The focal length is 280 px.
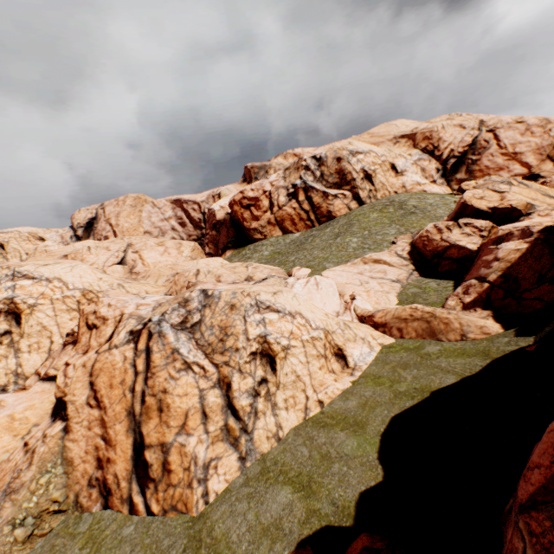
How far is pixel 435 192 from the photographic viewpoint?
2203 inches

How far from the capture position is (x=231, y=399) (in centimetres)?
1205

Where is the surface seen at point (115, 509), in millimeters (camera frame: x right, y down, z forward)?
(-6848, 9859, 11750)

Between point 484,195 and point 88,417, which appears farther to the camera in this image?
point 484,195

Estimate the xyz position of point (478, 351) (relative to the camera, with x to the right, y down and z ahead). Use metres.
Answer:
(9.38, 3.49, 12.91)

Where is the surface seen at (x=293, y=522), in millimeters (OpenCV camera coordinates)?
(500, 7662, 8648)

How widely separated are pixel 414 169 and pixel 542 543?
216ft

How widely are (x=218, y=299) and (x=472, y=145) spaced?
6967 centimetres

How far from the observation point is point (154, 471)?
11.4 m

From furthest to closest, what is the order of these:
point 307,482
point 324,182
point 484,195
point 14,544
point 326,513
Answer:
1. point 324,182
2. point 484,195
3. point 14,544
4. point 307,482
5. point 326,513

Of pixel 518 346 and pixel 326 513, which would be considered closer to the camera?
pixel 326 513

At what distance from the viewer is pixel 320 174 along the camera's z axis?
53.2 m

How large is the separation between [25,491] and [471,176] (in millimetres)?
77569

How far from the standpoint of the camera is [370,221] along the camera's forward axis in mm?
41594

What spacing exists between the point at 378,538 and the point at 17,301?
32.3 m

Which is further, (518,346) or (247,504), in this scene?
(518,346)

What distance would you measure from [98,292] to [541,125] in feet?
274

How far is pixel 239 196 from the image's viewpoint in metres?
56.4

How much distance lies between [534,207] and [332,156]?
35.7 m

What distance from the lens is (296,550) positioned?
781 centimetres

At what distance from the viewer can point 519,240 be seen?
17.4m

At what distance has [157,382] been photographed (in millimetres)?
12453

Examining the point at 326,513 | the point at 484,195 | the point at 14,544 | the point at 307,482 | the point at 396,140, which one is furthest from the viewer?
the point at 396,140
